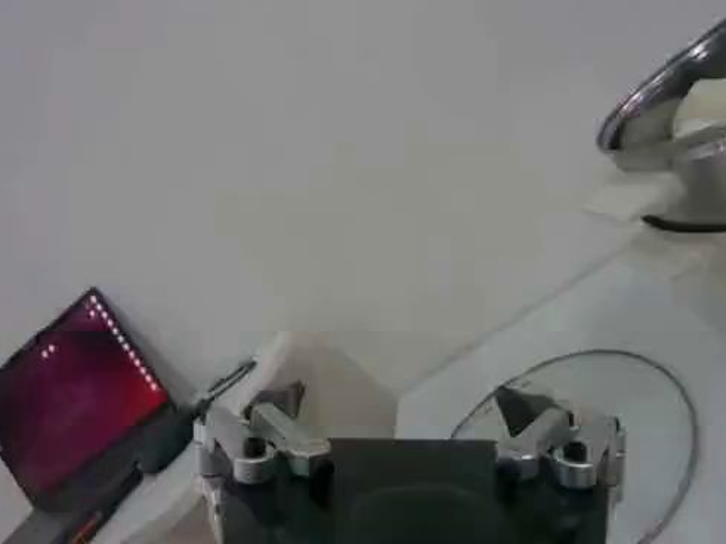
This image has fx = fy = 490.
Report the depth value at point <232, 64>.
66.3 centimetres.
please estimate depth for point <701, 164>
30.5 centimetres.
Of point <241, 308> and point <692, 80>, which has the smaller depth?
Point <692, 80>.
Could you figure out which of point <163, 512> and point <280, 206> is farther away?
Point <280, 206>.
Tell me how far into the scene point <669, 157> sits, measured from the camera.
32.0 centimetres.
